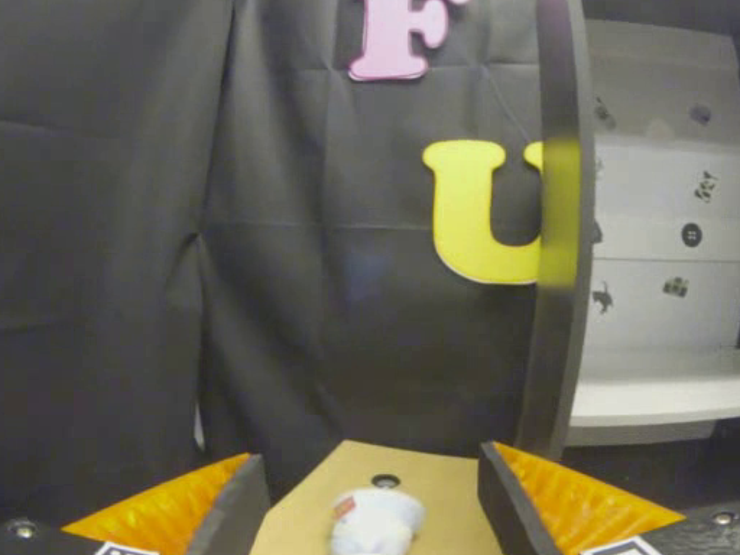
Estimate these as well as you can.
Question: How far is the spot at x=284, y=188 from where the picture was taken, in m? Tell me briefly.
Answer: The spot at x=284, y=188 lies at roughly 0.997m from the camera.

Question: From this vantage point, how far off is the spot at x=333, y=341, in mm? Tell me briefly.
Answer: The spot at x=333, y=341 sits 989mm from the camera.

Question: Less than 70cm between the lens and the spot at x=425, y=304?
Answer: no

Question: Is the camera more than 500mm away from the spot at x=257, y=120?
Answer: yes

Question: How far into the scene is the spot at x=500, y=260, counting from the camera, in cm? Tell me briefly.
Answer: The spot at x=500, y=260 lies at roughly 86.9cm from the camera.

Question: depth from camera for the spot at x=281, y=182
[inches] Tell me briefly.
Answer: The spot at x=281, y=182 lies at roughly 39.3in from the camera.

